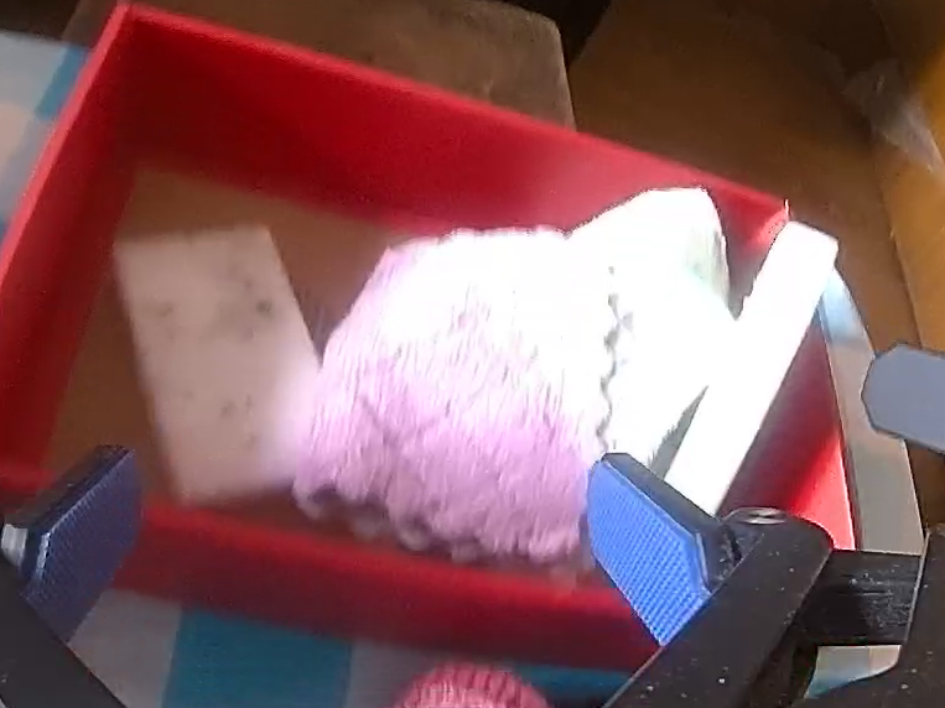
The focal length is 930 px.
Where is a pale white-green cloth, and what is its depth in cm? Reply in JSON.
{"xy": [657, 250], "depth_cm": 30.8}
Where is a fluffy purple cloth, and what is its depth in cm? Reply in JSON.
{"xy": [446, 397], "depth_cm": 28.3}
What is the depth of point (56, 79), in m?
0.368
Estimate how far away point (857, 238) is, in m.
0.927
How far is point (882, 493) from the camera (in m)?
0.363
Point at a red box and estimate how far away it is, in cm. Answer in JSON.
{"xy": [77, 225], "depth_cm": 29.5}
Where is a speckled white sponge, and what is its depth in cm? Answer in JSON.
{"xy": [211, 349], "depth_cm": 29.2}
